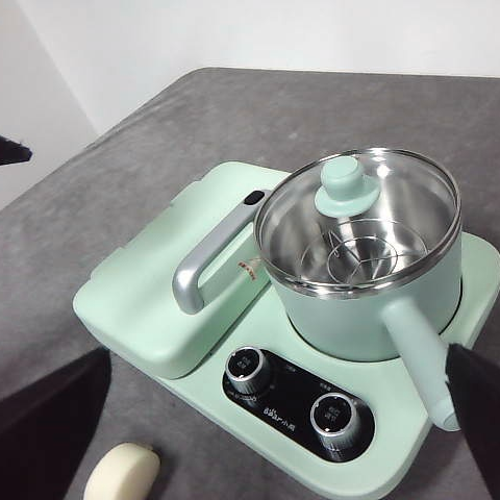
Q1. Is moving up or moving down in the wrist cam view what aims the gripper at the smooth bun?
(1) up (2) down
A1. (2)

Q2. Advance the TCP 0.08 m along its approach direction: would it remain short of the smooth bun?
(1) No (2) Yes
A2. (2)

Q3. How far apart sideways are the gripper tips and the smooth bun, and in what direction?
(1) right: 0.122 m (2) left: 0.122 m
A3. (2)

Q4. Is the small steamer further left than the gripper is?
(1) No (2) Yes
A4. (1)

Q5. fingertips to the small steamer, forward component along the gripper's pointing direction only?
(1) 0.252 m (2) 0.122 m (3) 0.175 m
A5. (1)

